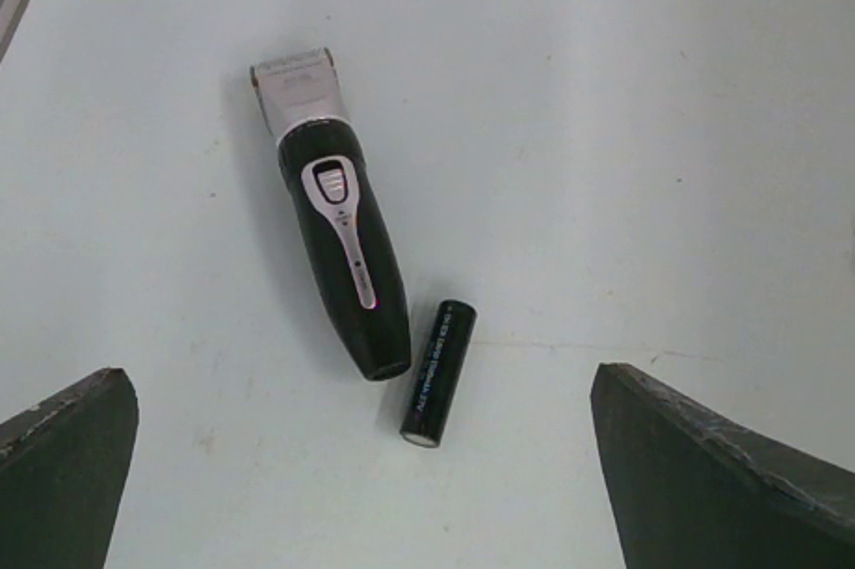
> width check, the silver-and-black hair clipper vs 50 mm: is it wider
Nope
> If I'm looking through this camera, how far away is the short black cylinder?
The short black cylinder has a depth from the camera of 350 mm.
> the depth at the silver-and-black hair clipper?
The range from the camera to the silver-and-black hair clipper is 351 mm.
